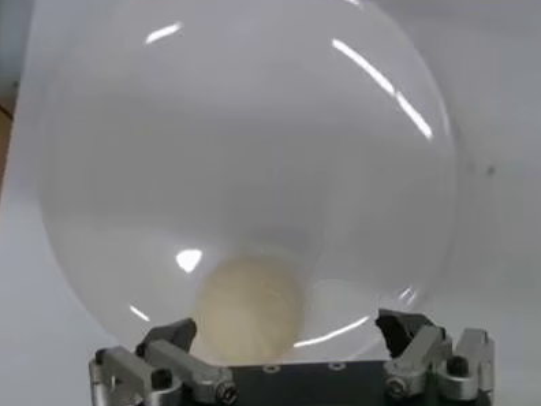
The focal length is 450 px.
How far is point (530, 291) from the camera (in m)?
0.38
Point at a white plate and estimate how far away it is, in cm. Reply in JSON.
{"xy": [258, 141], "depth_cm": 35.4}
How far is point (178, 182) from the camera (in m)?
0.35
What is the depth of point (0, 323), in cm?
34.3
